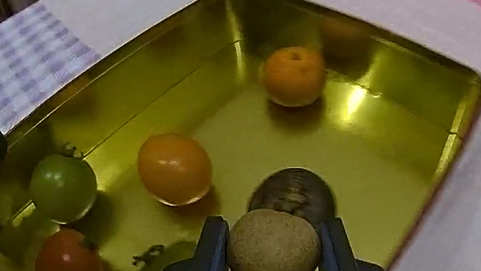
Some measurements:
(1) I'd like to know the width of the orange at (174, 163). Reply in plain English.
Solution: 3.5 cm wide.
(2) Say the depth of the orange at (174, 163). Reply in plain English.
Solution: Around 18.1 cm.
